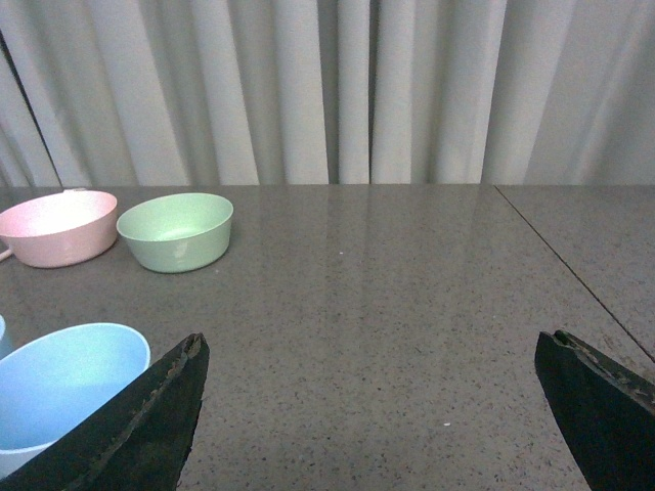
Question: After a vertical flip of this frame, where would the blue cup seen at [57, 378] appear: right or left?
(A) right (B) left
Answer: (B)

Question: With the gripper at the image centre, which of its sides is less likely to bump the blue cup seen at [57, 378], left or right?
(A) left (B) right
Answer: (B)

